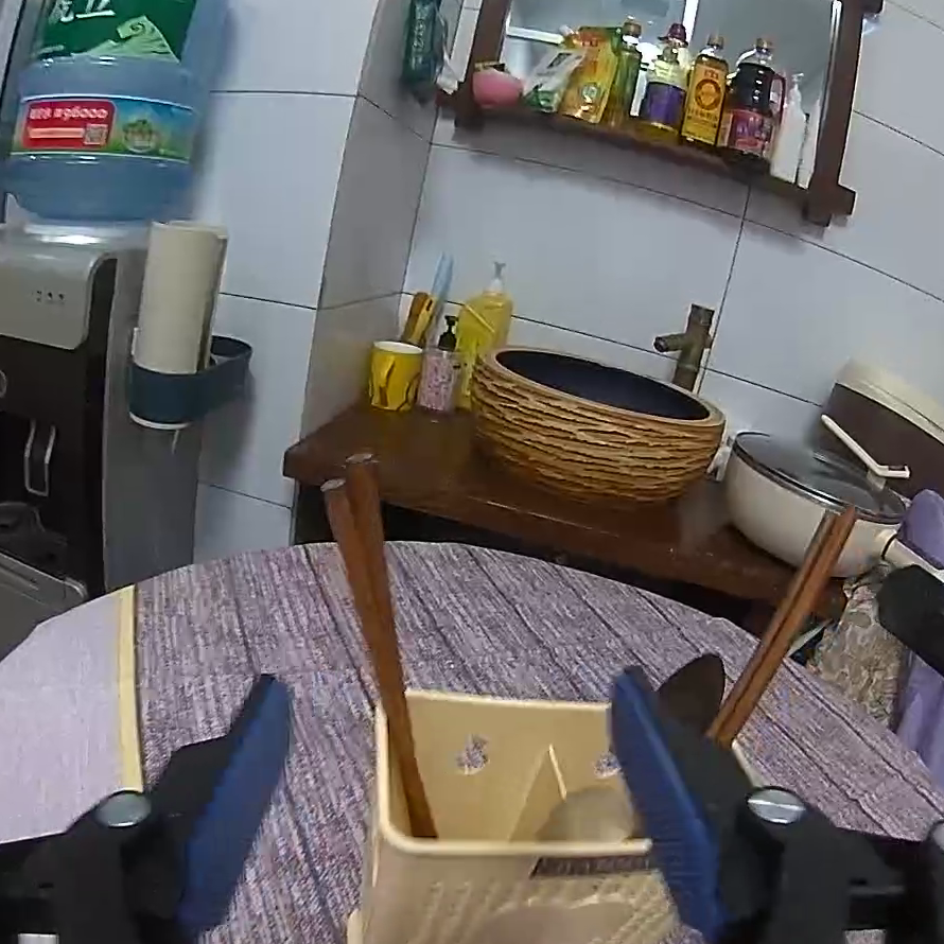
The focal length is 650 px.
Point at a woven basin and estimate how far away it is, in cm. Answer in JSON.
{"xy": [592, 430], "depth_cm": 78.3}
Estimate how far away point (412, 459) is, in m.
0.90
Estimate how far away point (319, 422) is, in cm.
95.8
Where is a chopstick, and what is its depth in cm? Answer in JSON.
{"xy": [816, 569], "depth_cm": 22.9}
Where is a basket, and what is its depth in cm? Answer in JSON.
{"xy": [479, 918], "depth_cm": 19.2}
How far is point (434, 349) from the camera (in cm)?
108.0
